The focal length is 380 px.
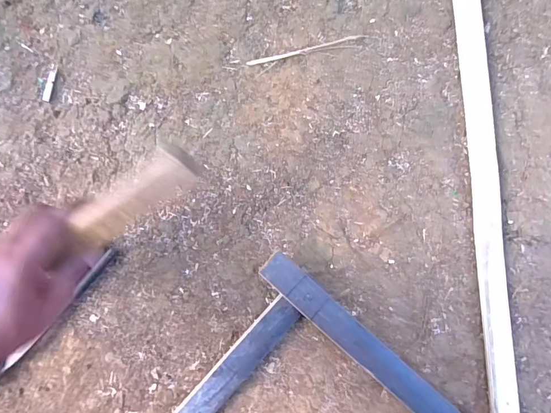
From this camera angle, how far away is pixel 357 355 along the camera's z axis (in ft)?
1.42

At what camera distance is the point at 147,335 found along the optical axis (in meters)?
0.48

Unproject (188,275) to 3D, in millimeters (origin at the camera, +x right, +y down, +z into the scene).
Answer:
(-108, 87, 483)

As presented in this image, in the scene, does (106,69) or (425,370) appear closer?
(425,370)

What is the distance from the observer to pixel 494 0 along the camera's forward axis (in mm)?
504

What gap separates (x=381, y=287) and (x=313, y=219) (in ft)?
0.39

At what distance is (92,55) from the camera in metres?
0.52

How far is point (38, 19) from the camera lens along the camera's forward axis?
52.9 cm

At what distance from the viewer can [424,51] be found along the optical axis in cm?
50.4

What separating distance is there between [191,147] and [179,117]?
0.142 feet

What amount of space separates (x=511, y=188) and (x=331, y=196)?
0.23 meters

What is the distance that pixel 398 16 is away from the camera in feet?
1.67

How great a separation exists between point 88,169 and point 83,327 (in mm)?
198

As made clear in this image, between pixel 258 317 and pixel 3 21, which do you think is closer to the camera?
pixel 258 317

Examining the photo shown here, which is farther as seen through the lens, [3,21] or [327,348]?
[3,21]

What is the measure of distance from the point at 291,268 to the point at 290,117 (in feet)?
0.64

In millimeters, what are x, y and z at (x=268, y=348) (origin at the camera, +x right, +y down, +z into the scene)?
(-7, 169, 454)

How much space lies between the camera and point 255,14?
0.52 m

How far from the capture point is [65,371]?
1.565 feet

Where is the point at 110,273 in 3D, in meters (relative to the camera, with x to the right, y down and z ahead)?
(-0.203, 0.083, 0.484)

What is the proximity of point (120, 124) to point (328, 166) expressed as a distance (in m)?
0.28
